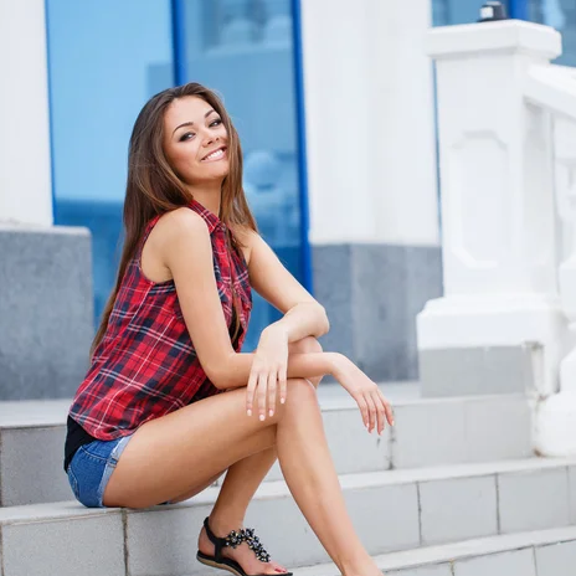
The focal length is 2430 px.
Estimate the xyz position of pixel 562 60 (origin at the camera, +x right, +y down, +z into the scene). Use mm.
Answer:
(1766, -1463, 15628)

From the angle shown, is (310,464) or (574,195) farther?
(574,195)

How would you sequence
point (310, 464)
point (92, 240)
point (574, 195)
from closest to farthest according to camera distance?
1. point (310, 464)
2. point (574, 195)
3. point (92, 240)

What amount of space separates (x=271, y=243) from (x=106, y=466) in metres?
6.63

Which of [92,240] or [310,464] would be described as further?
[92,240]

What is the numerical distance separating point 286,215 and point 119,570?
6675 mm

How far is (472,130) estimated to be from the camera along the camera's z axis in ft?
29.6

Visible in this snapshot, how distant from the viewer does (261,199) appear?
1251cm

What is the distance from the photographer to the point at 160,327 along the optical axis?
609 centimetres

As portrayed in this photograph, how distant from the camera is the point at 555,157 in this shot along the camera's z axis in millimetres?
8796

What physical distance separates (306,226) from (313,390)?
22.4 ft

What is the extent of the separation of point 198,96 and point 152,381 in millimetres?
813

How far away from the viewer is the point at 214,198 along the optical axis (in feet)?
21.1

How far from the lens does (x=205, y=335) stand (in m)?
5.89

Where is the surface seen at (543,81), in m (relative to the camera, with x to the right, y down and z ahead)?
(0.93, -0.75, 8.84)

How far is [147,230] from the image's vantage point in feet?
20.3

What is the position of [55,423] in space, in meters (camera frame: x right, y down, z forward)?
(-0.63, 0.37, 6.61)

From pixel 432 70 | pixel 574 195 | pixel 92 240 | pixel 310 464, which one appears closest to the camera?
pixel 310 464

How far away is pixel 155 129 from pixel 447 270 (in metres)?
3.03

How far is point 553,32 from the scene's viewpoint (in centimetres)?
931

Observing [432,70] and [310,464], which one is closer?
[310,464]

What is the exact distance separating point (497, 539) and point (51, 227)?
310 cm

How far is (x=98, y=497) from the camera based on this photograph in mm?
6030
